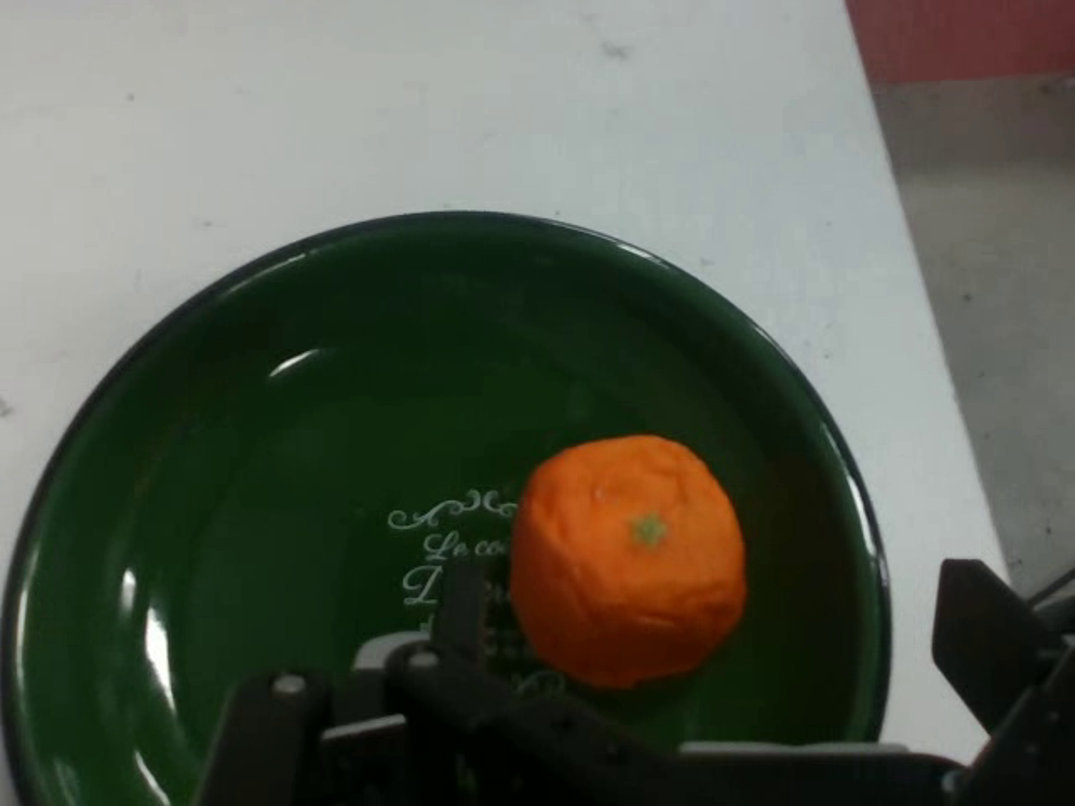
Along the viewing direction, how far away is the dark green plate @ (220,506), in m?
roughly 0.289 m
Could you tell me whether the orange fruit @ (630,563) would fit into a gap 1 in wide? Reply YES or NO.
NO
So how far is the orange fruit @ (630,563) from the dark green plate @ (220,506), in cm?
roughly 12.3 cm
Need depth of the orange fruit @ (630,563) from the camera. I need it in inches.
roughly 9.4 in
